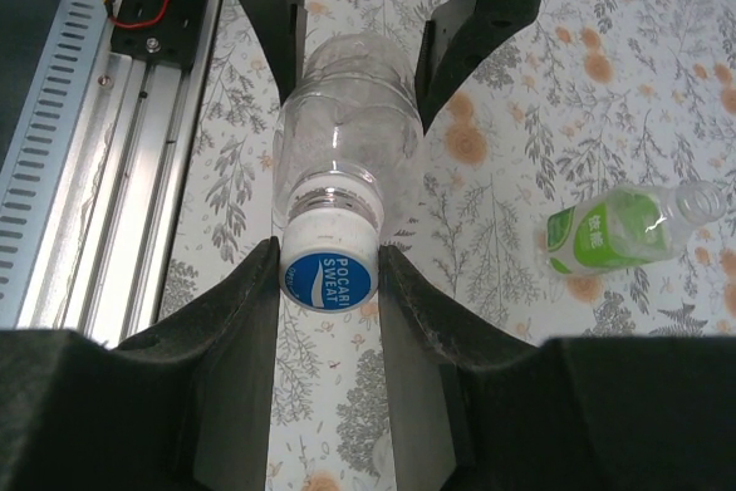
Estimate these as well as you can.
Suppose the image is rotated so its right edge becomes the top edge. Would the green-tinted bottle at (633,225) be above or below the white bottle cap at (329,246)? above
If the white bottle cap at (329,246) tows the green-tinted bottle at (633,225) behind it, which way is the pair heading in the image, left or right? left
